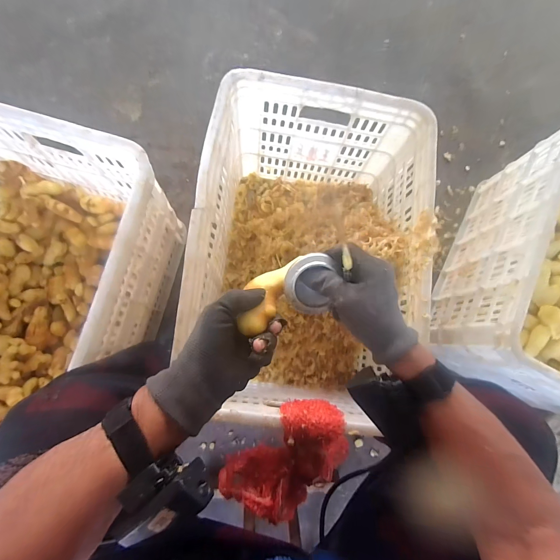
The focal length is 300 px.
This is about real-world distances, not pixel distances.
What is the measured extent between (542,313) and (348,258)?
51.5cm

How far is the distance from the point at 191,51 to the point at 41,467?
94.8 cm

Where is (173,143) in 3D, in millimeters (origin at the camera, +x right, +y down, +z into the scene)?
(-268, -339, 769)

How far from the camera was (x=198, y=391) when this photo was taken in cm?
24.3

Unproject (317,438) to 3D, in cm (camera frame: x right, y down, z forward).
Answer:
(5.0, 21.4, 38.7)

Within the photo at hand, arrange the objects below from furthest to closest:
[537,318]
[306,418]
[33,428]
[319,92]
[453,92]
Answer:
[453,92] > [537,318] > [319,92] > [306,418] > [33,428]

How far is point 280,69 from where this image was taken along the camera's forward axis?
0.847 m

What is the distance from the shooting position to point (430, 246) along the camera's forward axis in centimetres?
45.2

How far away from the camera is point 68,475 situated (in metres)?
0.208

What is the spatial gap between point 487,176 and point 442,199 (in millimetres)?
141

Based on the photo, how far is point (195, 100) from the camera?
2.593ft

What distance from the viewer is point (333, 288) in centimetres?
27.9

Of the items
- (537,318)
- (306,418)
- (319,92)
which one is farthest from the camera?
(537,318)

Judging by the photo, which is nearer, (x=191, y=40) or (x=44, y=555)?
(x=44, y=555)

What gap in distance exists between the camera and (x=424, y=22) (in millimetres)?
888

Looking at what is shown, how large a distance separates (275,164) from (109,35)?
0.578m

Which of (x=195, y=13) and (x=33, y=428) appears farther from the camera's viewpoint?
(x=195, y=13)

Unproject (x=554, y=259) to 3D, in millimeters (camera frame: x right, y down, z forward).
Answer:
(547, -38, 597)

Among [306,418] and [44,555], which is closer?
[44,555]

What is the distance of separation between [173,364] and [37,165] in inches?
22.42

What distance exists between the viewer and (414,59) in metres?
0.864

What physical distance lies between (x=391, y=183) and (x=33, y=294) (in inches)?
29.89

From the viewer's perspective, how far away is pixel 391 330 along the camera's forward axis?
26.9 cm
